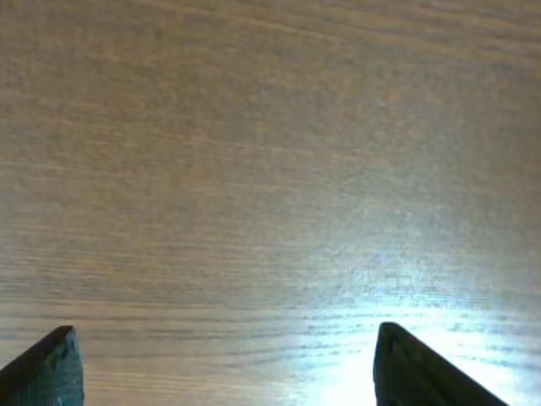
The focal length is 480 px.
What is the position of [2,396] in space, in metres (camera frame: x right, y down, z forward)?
(-0.037, 0.027, 0.064)

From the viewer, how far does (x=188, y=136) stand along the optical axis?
21.5 centimetres

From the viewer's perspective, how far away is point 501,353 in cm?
28.7

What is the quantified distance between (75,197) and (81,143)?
0.025m

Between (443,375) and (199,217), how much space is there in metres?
0.165

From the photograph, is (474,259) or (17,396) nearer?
(17,396)

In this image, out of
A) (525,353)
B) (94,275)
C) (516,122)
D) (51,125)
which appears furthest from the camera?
(525,353)

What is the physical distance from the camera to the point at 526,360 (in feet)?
0.958

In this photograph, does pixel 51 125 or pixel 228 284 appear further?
pixel 228 284

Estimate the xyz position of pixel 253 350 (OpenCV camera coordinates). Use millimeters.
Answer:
(-9, 76, 253)

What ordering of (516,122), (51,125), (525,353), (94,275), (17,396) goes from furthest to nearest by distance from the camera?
(525,353) → (516,122) → (94,275) → (51,125) → (17,396)

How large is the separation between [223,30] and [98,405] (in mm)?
194

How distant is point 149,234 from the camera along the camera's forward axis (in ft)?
0.735

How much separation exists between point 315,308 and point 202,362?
64mm

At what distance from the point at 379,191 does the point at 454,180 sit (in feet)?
0.129

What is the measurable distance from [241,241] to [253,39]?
0.309ft

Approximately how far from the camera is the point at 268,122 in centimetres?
22.1

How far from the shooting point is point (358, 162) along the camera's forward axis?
23.6cm

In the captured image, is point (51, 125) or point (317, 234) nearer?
point (51, 125)

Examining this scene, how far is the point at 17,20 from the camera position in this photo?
7.33 inches

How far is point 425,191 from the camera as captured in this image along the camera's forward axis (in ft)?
0.812

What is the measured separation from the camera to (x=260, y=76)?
0.214 metres

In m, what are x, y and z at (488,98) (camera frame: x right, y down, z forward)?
(0.105, -0.051, 0.240)
